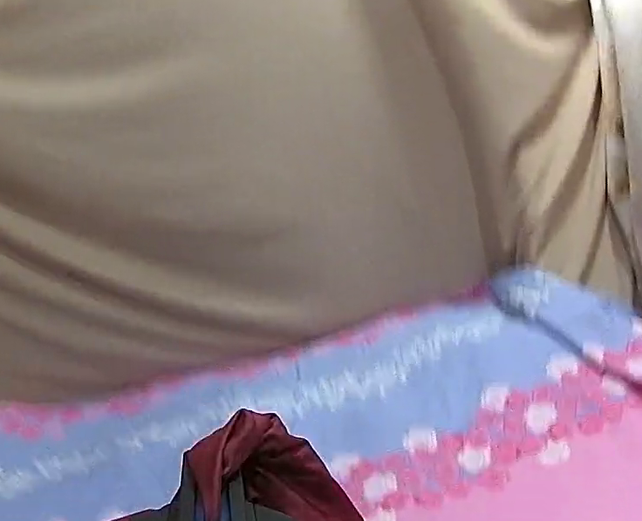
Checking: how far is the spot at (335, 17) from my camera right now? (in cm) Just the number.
70.8
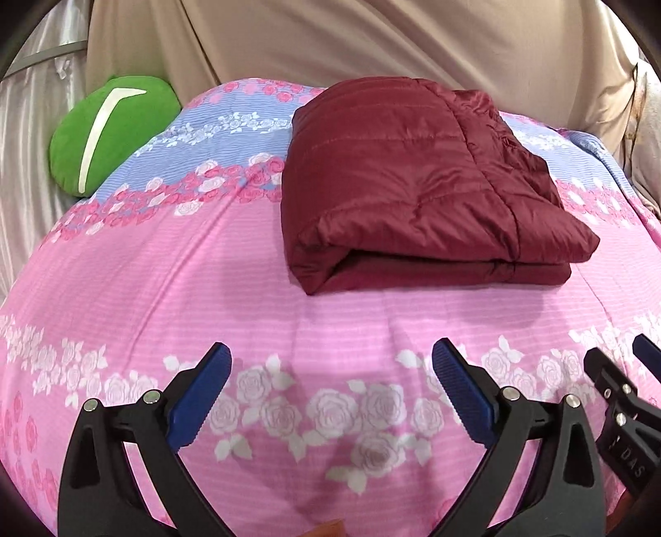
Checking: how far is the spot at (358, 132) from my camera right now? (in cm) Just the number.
16.2
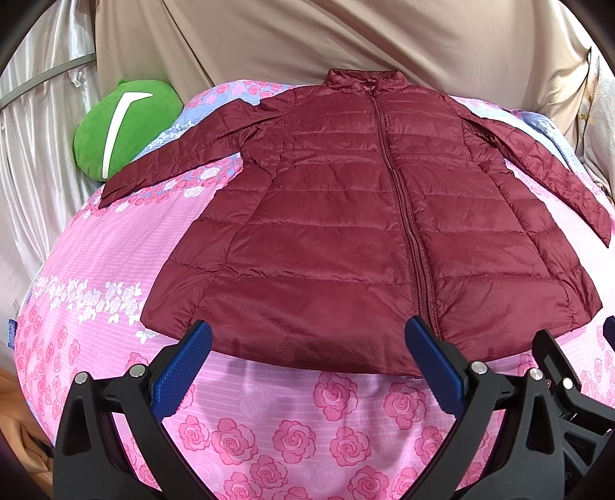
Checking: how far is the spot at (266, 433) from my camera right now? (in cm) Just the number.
14.1
